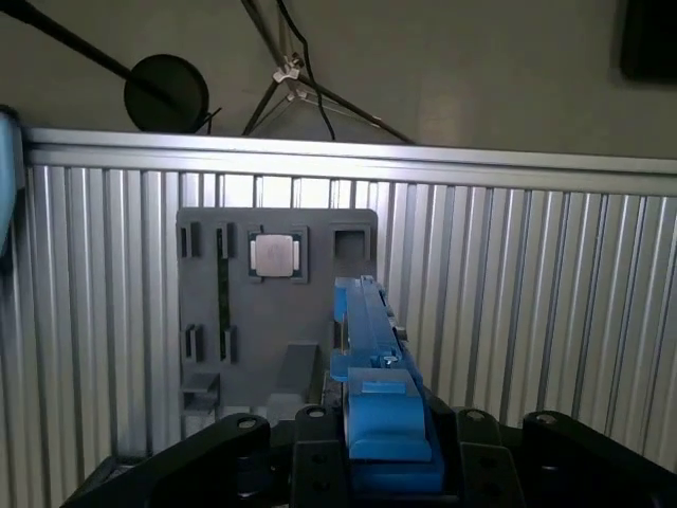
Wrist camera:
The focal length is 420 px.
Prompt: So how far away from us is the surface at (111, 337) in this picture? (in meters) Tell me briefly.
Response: About 0.452 meters.

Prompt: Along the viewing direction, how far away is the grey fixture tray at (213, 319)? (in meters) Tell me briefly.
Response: That's 0.440 meters.

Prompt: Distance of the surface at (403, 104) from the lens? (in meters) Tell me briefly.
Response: Roughly 1.202 meters from the viewpoint.

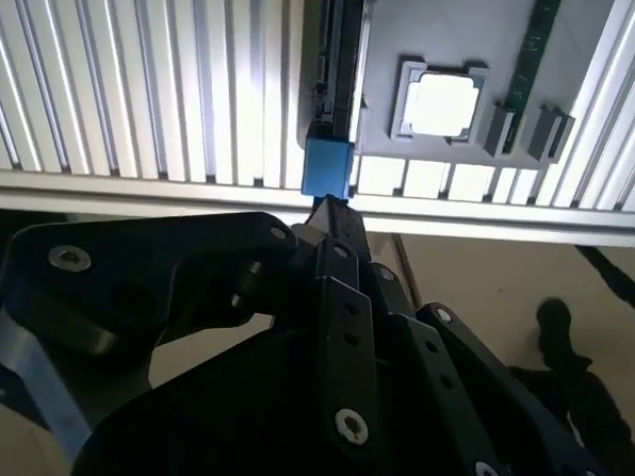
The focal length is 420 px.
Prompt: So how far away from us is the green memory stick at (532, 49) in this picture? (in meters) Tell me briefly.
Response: About 0.281 meters.

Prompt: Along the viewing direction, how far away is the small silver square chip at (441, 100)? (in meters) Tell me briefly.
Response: That's 0.301 meters.

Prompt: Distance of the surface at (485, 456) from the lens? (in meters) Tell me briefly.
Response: Roughly 0.070 meters from the viewpoint.

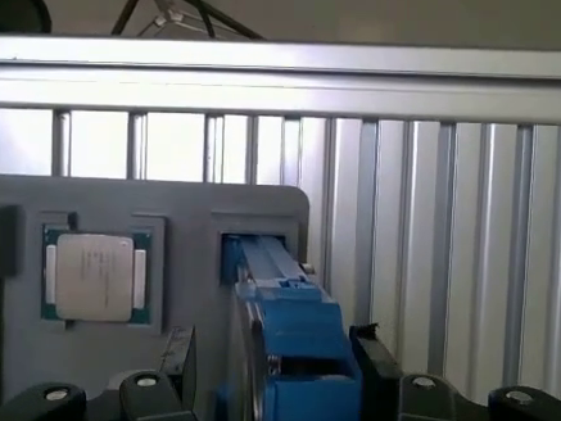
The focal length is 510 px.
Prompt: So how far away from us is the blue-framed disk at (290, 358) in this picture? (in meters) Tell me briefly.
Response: About 0.117 meters.

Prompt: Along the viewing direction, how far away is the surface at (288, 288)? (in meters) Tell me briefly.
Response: That's 0.144 meters.

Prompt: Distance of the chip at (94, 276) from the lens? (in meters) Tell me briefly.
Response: Roughly 0.237 meters from the viewpoint.

